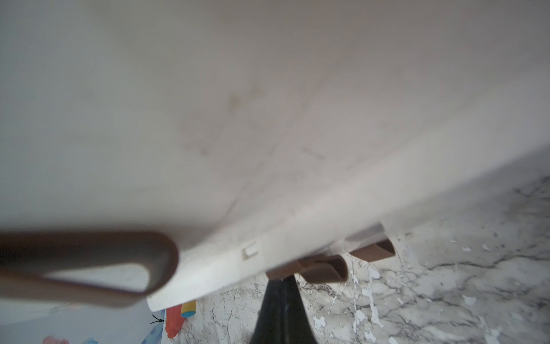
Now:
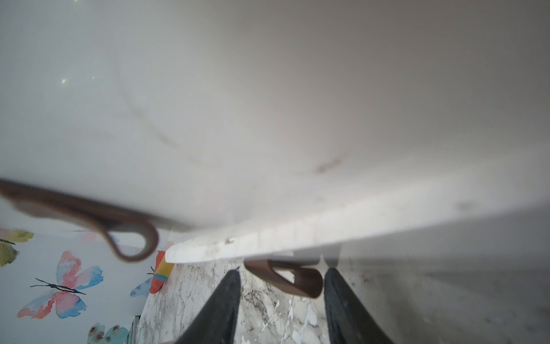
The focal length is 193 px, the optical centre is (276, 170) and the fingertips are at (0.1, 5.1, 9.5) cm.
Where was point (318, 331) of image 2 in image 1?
[383, 280]
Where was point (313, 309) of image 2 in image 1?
[373, 268]
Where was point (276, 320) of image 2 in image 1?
[344, 290]
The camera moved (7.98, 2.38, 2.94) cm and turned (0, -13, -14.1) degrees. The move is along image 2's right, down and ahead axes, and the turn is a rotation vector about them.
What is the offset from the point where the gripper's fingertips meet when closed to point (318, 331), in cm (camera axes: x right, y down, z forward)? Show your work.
Match in image 1: (383, 280)
Lens distortion: small
Corrected for the turn = (383, 280) rotated by (0, 13, 14.1) degrees = (412, 329)
Shift in x = 412 - 318 = 94 px
Pixels from centre = 412 - 276 = 136 px
Depth = (focal length * move right - pixels from centre * move ahead) / shift = (193 * 7.98 - 136 * 2.94) / 94 = (1540.14 - 399.84) / 94 = 1140.3 / 94 = 12.1 cm
Right of the camera: about 2.6 cm
Down from the camera: about 9.4 cm
From the fingertips = (right, down, depth) - fingertips = (2.6, 9.4, 12.1) - (0.1, 5.1, 9.5) = (2.5, 4.3, 2.6) cm
Between the fingers? no
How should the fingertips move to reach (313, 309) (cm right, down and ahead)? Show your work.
Match in image 1: (373, 268)
Lens distortion: small
Corrected for the turn = (373, 268) rotated by (0, 13, 14.1) degrees = (403, 311)
Shift in x = 403 - 313 = 90 px
Pixels from centre = 403 - 276 = 127 px
Depth = (focal length * move right - pixels from centre * move ahead) / shift = (193 * 7.98 - 127 * 2.94) / 90 = (1540.14 - 373.38) / 90 = 1166.76 / 90 = 13.0 cm
Right of the camera: about 2.5 cm
Down from the camera: about 8.7 cm
From the fingertips = (right, down, depth) - fingertips = (2.5, 8.7, 13.0) - (0.1, 5.1, 9.5) = (2.4, 3.6, 3.5) cm
Between the fingers? no
